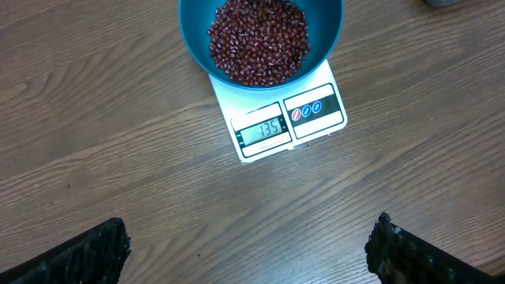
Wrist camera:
The approach depth from the fingertips to the white kitchen scale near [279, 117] is about 0.247 metres.
From the fingertips, the distance to the teal bowl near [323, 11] comes to 0.282 metres.
For the fingers to line up with the display, the hand should shift 0.018 metres right.
From the viewpoint of this photo, the display is 0.338 metres away.
